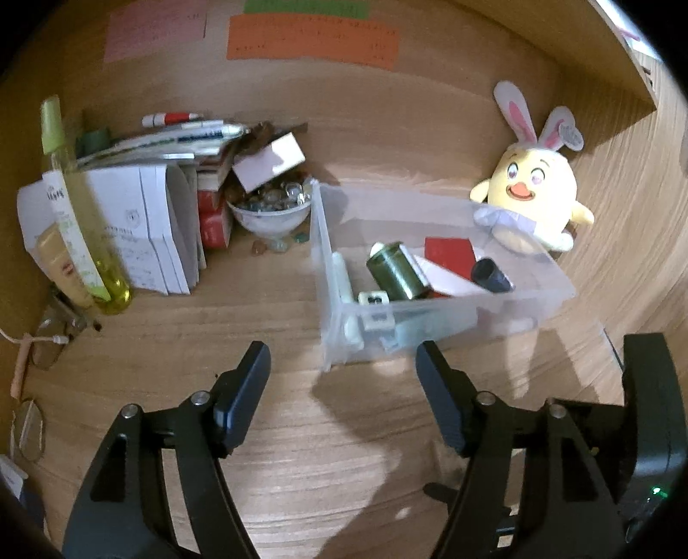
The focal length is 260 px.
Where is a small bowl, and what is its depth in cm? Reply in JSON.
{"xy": [263, 224], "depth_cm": 26.7}
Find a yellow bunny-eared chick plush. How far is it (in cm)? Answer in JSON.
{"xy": [531, 183], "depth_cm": 28.9}
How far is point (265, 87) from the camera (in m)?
0.247
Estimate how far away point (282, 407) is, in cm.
17.2
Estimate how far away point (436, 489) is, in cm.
12.3
